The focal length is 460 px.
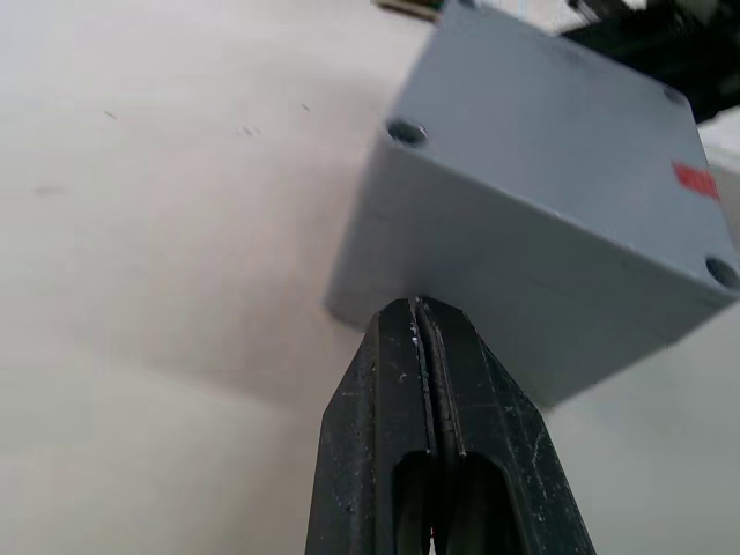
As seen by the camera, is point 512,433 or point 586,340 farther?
point 586,340

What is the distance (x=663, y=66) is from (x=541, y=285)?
0.337 feet

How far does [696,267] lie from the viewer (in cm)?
7.7

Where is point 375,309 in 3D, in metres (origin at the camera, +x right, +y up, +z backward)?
(0.001, -0.008, -0.108)

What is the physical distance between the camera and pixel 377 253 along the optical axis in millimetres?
92

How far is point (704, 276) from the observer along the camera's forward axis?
7.7 cm

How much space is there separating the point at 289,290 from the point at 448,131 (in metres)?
0.06

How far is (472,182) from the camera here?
0.246ft

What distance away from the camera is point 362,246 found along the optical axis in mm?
92

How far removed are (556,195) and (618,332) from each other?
0.108 ft

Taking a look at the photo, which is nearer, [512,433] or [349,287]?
[512,433]

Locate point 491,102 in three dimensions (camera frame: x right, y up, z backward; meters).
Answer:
(0.024, 0.035, -0.091)

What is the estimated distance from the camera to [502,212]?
0.253 feet

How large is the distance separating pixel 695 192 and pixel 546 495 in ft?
0.24

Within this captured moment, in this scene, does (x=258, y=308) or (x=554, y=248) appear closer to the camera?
(x=554, y=248)

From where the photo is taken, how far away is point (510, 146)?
8.2cm

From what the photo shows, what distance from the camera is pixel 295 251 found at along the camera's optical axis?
0.418 feet
